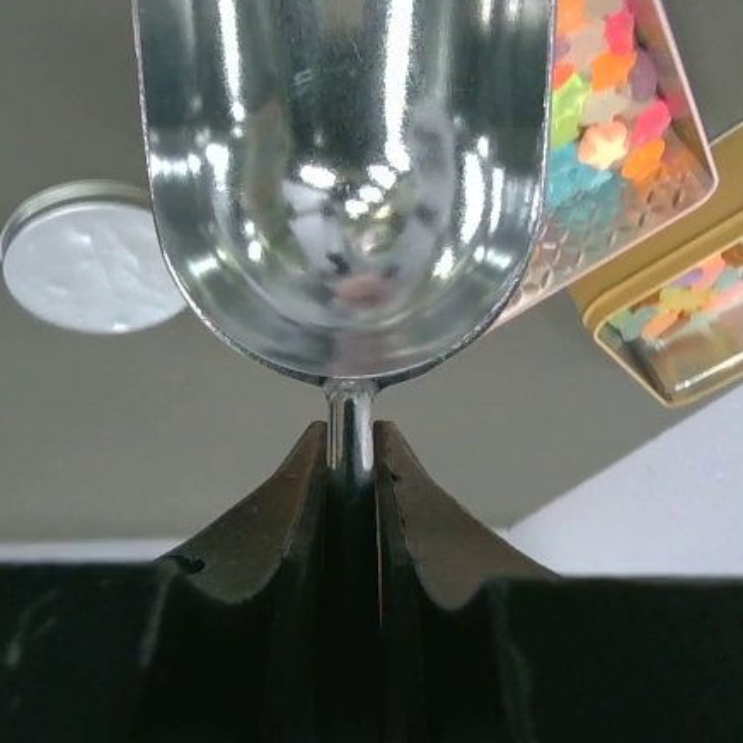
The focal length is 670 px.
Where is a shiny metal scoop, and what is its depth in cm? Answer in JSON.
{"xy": [346, 79], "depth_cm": 9.7}
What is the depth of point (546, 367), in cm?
50.6
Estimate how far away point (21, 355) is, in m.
0.345
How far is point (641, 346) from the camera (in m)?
0.500
